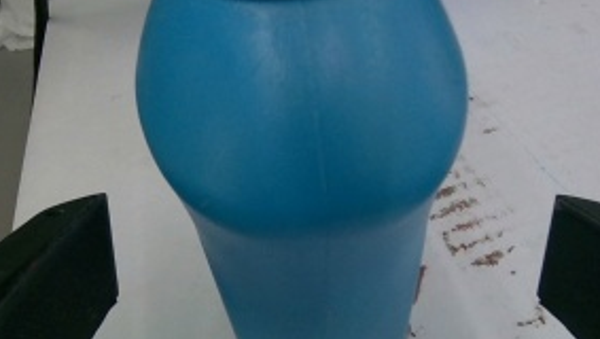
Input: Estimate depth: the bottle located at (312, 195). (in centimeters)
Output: around 5.7 cm
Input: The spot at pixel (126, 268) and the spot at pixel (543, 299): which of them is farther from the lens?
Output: the spot at pixel (126, 268)
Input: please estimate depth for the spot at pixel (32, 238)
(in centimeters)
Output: around 7.3 cm
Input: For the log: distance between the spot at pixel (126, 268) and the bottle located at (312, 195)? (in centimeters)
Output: around 20.3 cm
